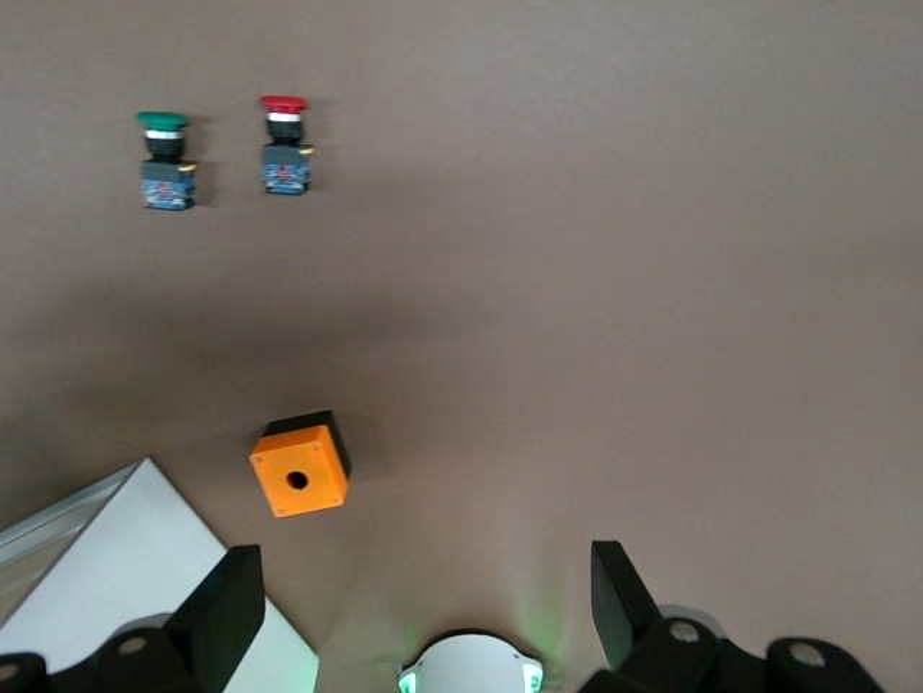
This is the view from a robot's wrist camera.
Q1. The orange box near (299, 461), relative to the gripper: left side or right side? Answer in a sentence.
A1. Relative to the gripper, the orange box near (299, 461) is on the left.

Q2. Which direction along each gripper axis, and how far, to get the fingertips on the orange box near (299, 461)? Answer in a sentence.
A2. You'd move 0.148 meters to the left, 0.094 meters down and 0.376 meters forward.

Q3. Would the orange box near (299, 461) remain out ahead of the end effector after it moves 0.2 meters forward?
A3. yes

